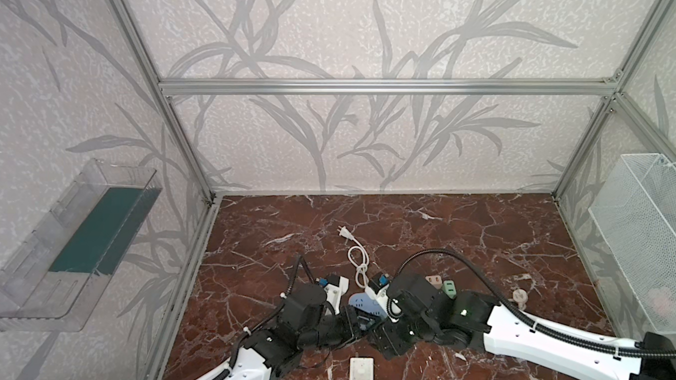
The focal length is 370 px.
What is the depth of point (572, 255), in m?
1.091
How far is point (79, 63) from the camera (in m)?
0.729
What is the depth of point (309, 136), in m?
1.110
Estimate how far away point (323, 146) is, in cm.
114.8
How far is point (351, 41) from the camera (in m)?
0.904
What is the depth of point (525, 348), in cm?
50.4
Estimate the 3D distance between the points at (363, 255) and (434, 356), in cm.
34.3
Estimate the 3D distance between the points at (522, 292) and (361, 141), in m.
0.631
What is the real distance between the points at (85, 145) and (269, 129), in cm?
46.3
